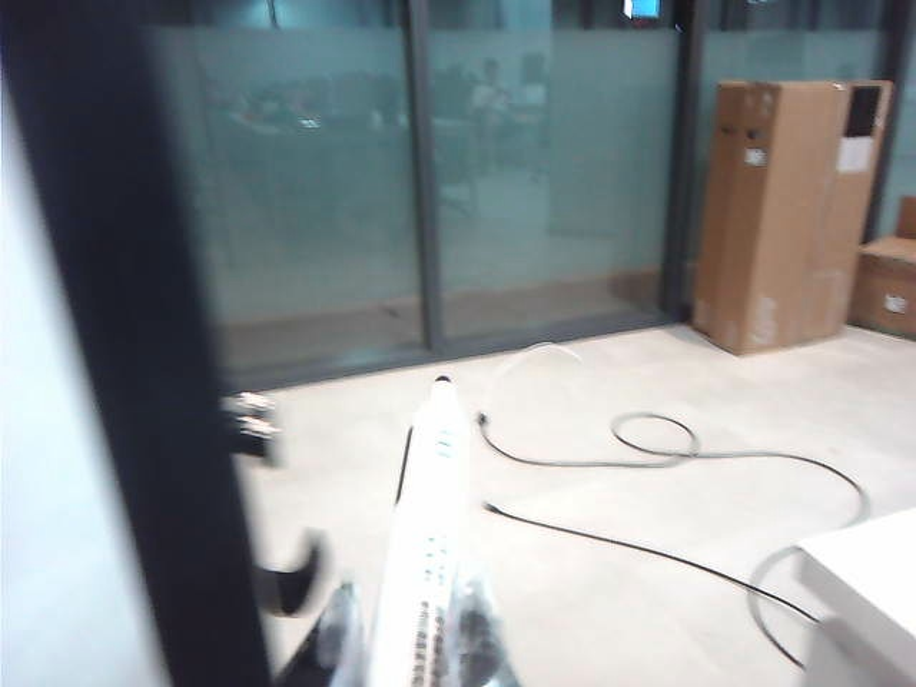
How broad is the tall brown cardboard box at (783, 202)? 60.9 cm
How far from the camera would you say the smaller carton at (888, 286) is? 268.4 cm
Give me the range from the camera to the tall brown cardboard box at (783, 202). 237.0 cm
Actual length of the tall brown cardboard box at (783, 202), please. 99.6 cm
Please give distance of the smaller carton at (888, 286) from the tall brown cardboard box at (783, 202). 71.8 cm
